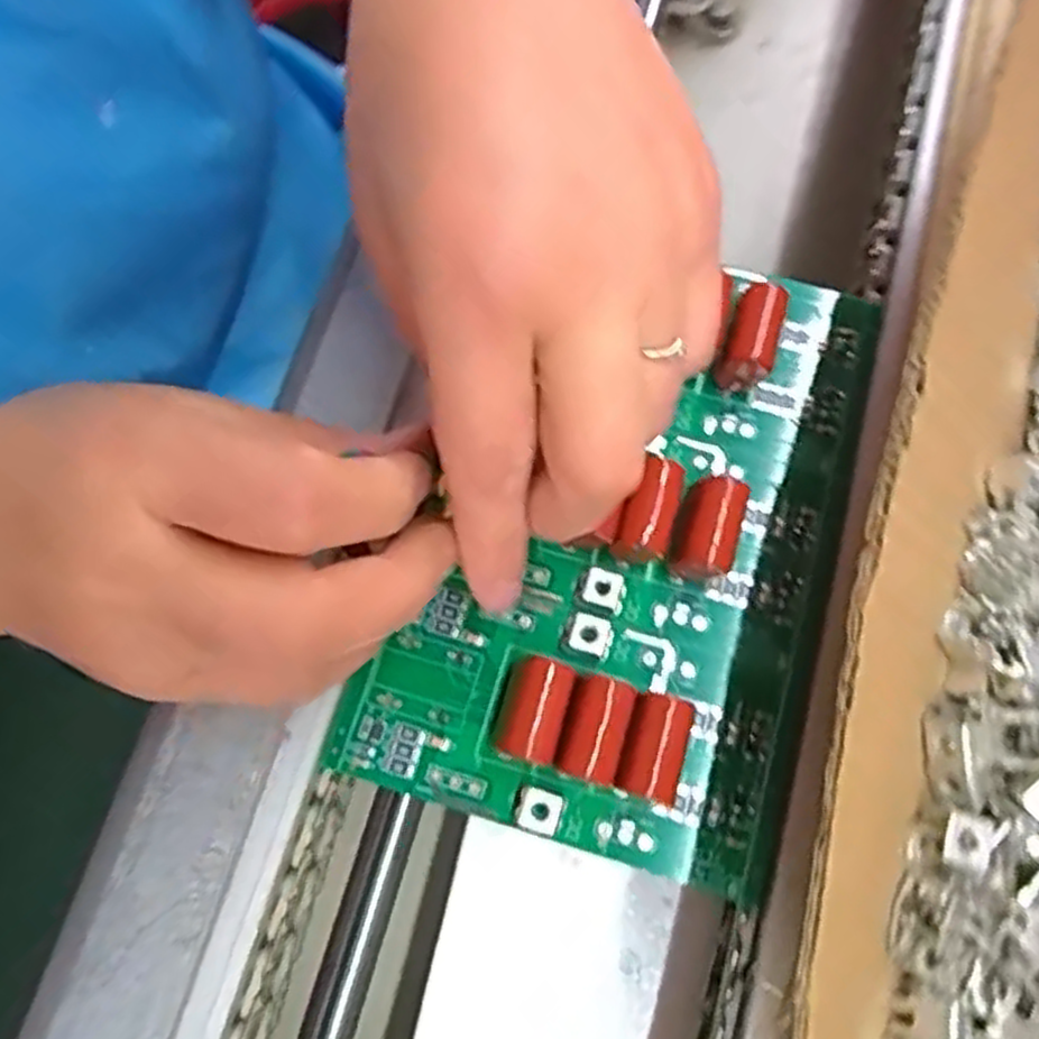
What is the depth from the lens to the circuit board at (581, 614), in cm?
24.5
